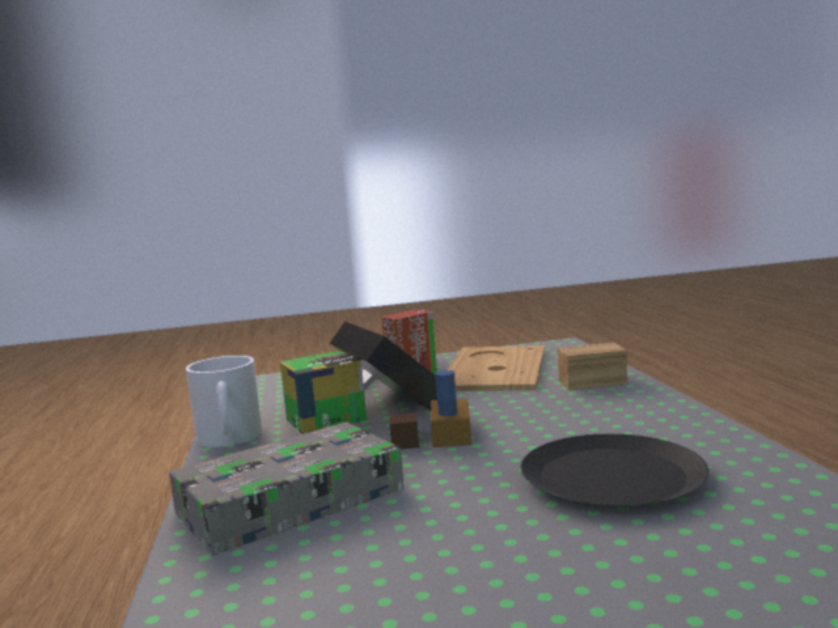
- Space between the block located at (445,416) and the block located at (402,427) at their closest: 1.3 centimetres
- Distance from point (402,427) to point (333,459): 12.8 centimetres
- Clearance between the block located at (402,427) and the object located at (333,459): 4.2 centimetres
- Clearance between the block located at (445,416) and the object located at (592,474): 7.6 centimetres
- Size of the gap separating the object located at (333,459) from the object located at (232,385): 9.7 centimetres
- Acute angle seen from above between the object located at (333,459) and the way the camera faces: 57°
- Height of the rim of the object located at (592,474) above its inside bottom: 0.9 centimetres
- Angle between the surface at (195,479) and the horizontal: 0°
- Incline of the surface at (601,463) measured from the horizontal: 0°
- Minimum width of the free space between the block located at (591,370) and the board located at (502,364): 2.6 centimetres
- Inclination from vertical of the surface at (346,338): 44°
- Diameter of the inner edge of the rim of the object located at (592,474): 15.2 centimetres
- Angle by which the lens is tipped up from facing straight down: 80°
